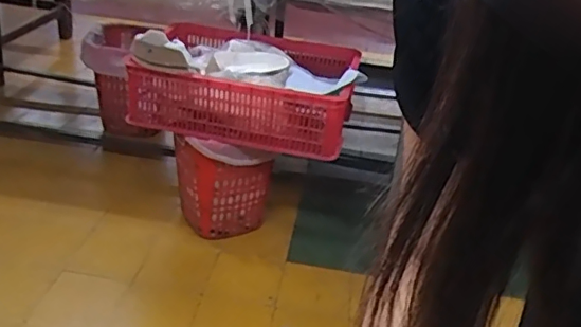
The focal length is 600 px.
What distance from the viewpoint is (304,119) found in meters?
1.521

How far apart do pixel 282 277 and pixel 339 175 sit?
59.8 cm

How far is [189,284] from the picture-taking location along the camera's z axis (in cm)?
163.1

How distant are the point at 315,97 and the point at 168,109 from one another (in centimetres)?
39.7

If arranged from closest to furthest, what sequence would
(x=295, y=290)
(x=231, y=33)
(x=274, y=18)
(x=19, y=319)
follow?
1. (x=19, y=319)
2. (x=295, y=290)
3. (x=231, y=33)
4. (x=274, y=18)

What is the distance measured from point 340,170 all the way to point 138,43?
100.8 centimetres

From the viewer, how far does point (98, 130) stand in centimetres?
230.5

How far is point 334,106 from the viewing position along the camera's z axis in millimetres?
1495

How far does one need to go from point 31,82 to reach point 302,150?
5.316 ft

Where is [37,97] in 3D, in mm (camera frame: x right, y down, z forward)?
(-1089, -283, 2566)

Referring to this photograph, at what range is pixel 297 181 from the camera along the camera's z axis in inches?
82.15

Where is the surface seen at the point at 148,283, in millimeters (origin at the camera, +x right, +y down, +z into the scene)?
(-389, 328, 1644)

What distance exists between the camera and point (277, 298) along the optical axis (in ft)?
5.293

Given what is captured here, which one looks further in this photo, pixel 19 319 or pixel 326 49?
pixel 326 49

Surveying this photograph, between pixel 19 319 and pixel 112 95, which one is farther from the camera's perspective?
pixel 112 95

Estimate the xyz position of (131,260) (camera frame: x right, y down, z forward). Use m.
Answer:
(-0.457, 0.280, 1.725)

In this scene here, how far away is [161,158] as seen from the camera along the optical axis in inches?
87.85

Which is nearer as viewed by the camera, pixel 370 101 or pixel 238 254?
pixel 238 254

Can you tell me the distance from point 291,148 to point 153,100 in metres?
0.383

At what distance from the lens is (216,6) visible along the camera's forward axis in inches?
69.86

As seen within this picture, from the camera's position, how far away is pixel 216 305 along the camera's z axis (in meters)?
1.561

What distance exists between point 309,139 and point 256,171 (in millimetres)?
211

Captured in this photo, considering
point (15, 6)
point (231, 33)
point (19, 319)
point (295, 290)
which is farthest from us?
point (15, 6)
